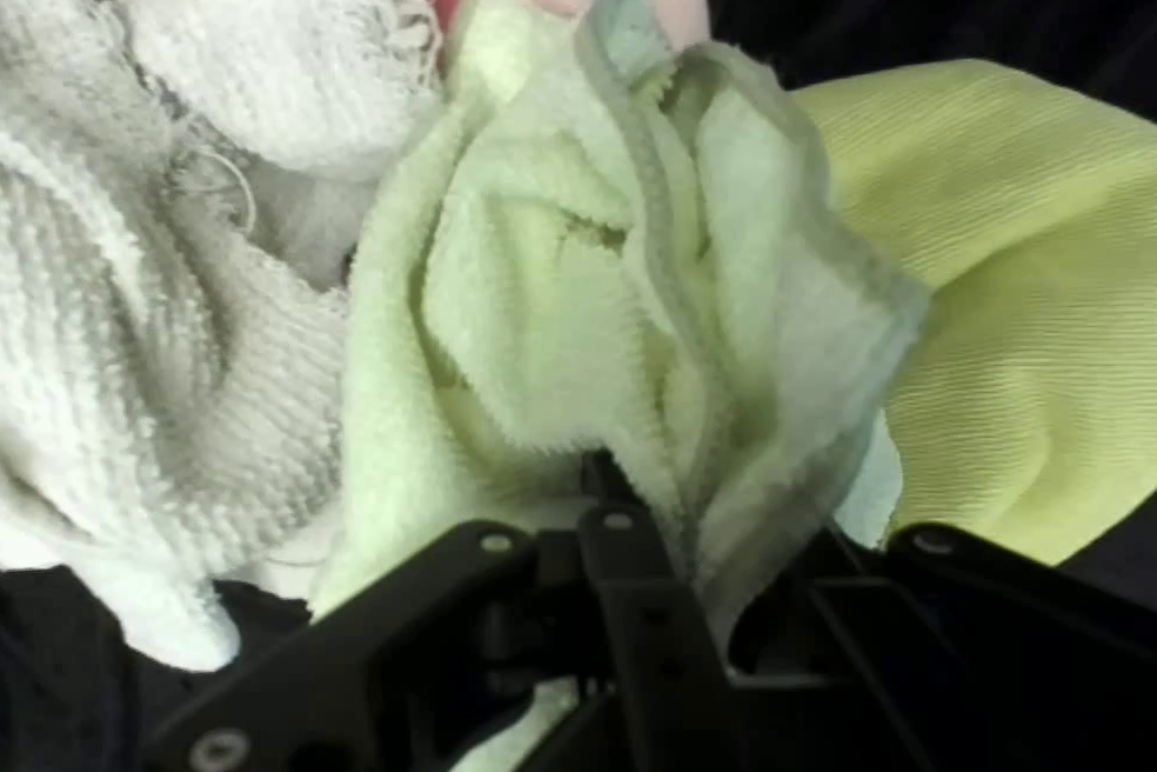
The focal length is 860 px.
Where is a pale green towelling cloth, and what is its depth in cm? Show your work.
Location: (622, 295)
Edges: (352, 273), (912, 338)
Apparent size = sqrt((912 - 352)**2 + (338 - 273)**2) = 564 px
Physical size ~ 9.5 cm
Distance from the camera = focal length * physical size / apparent size = 860 * 9.5 / 564 = 14.5 cm
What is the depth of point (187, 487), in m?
0.187
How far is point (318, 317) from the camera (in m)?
0.204
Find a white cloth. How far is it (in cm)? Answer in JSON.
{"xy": [89, 346], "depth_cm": 17.0}
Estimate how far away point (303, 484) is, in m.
0.198
